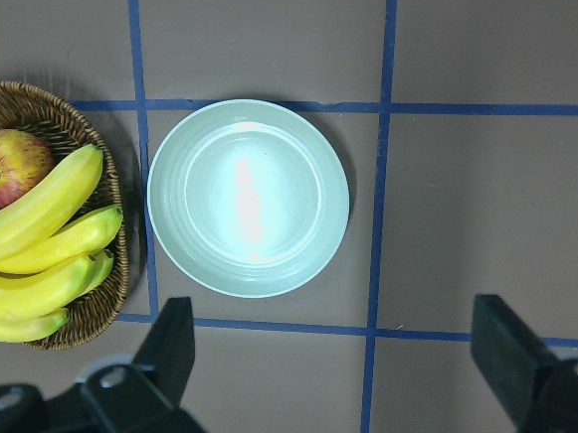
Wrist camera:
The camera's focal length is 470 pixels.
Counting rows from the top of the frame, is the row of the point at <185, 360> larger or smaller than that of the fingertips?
Larger
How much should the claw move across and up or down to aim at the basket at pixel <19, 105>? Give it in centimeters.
Left: 28.8 cm; up: 6.2 cm
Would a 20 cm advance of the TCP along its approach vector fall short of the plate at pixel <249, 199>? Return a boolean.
True
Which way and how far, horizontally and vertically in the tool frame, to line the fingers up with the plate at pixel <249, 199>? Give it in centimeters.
Left: 6.8 cm; down: 3.1 cm
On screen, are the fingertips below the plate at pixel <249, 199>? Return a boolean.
True
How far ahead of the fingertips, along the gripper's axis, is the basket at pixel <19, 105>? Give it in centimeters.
About 30.3 cm
